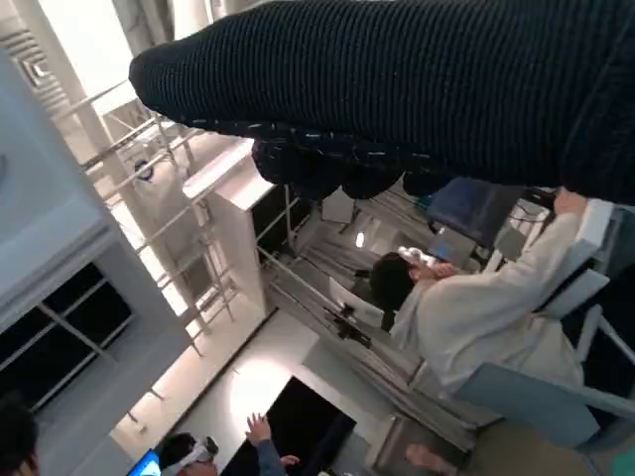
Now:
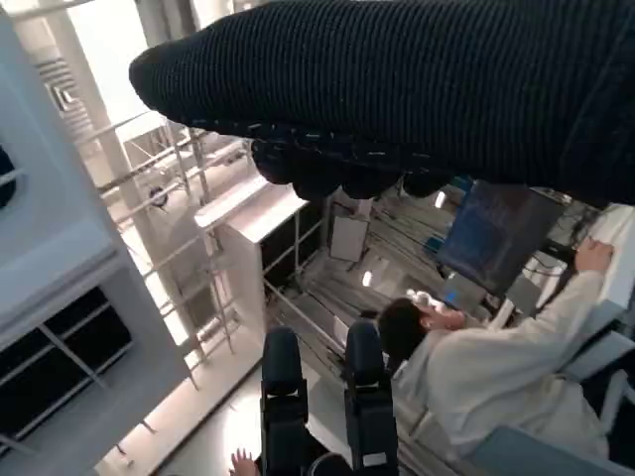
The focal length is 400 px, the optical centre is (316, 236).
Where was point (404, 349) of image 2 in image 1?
[395, 302]
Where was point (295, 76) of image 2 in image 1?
on the gripper
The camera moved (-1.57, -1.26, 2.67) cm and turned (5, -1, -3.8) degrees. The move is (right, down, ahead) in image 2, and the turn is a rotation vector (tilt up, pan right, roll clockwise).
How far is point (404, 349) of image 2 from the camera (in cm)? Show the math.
Same point in image 1: (395, 302)
Lens distortion: small
Without the rotation = (395, 302) rotated by (-5, 1, 3.8) degrees = (398, 344)
Shift in x = 398 - 404 = -6 px, too small to triangulate
Estimated depth ~ 115.6 cm
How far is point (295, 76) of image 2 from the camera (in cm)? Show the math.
Same point in image 1: it moves with the camera, so can't triangulate
Estimated depth ~ 7.1 cm
